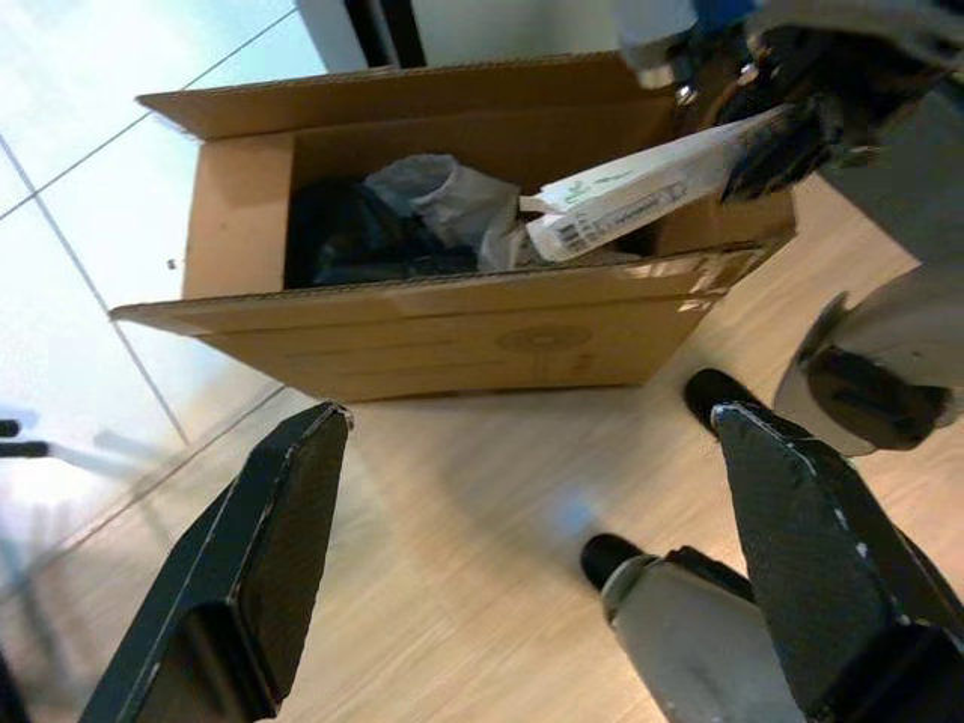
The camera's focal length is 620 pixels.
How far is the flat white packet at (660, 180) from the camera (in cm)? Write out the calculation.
Real span: about 3.2 cm
Edges: (649, 149), (672, 212)
Span in pixels = sqrt((672 - 649)^2 + (212 - 149)^2) = 67 px
Distance from the camera = focal length * real span / span in pixels = 620 * 3.2 / 67 = 29.6 cm
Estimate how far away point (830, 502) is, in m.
0.076
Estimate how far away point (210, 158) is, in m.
0.515
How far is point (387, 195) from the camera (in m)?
0.578
